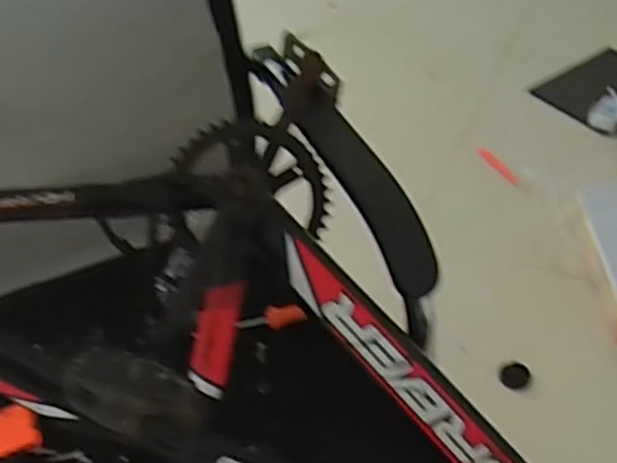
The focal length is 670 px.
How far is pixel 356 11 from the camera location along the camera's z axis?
2.49 meters

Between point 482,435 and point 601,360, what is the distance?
2.275ft

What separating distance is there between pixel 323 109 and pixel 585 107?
1.18 metres

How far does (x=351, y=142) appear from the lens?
0.64 m

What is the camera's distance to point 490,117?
1.58m

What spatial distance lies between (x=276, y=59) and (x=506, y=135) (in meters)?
0.87

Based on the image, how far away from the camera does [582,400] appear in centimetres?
114.2

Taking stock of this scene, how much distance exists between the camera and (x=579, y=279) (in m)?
1.30

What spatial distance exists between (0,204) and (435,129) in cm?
125.6

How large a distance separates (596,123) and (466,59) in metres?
0.43

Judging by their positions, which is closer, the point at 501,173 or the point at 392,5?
the point at 501,173

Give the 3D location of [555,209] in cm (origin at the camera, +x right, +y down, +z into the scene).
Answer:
(50.4, -4.5, 138.7)

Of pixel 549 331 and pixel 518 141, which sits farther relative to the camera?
pixel 518 141

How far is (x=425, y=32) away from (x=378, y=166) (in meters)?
1.67

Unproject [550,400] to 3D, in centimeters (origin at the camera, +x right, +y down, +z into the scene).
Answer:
(41.0, 28.5, 114.7)

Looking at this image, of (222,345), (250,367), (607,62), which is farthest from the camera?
(607,62)

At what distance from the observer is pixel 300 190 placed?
0.64m

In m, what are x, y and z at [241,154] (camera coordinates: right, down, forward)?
(-0.064, -0.074, 0.645)

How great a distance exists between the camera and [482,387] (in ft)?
3.94

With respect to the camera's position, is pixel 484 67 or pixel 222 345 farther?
pixel 484 67

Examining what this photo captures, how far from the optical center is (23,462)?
62.5 cm

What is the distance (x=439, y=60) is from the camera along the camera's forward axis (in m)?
1.96

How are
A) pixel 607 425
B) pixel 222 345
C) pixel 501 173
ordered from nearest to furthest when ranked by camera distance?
pixel 222 345 → pixel 607 425 → pixel 501 173
